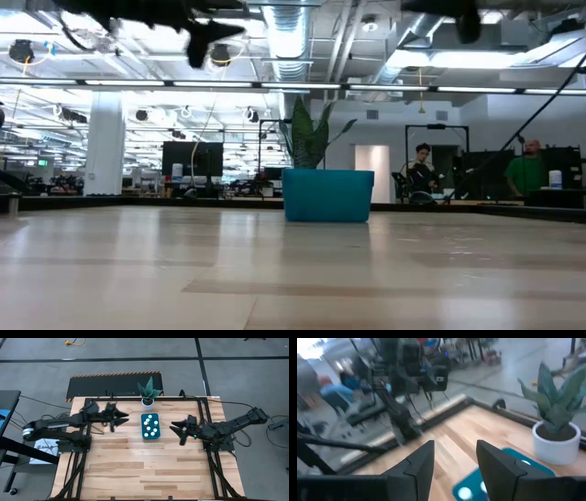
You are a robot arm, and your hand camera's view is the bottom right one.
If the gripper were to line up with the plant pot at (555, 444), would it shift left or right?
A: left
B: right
B: right
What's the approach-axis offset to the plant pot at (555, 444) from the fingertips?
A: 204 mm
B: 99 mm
A: 204 mm
